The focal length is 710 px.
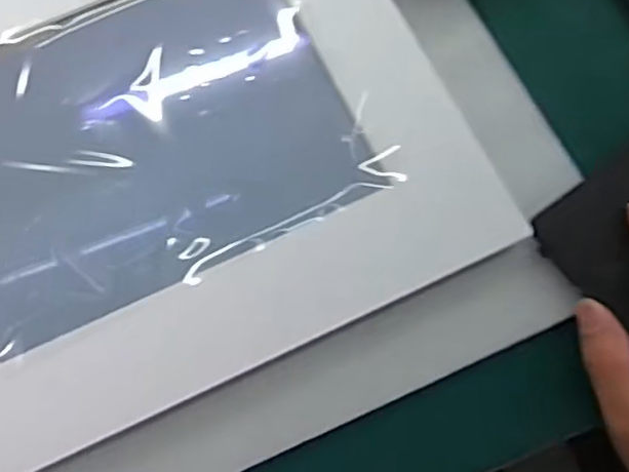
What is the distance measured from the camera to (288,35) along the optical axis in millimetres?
365

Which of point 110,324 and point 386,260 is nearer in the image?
point 110,324

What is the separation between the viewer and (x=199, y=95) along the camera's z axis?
1.162 ft

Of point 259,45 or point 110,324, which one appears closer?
point 110,324

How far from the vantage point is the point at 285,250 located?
1.108 ft

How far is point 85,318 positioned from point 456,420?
0.184 m

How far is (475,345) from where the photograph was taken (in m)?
0.361

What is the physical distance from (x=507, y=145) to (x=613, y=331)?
10.1 cm

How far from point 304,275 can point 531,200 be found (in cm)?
11.9

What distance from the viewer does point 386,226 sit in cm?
35.3

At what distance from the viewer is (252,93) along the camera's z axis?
0.357 metres

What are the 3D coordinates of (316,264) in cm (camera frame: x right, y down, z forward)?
(-0.1, 1.3, 34.1)

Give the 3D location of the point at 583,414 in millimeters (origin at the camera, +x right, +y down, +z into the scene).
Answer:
(125, 84, 373)

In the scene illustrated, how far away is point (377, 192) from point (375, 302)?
5.3 cm

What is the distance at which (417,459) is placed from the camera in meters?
0.361

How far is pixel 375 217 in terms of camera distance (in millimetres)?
352

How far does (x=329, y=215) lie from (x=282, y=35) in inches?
3.93

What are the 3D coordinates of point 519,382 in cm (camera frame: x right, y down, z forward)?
(9.5, 6.9, 36.7)

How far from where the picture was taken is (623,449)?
0.377m

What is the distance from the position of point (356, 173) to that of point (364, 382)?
0.326 ft
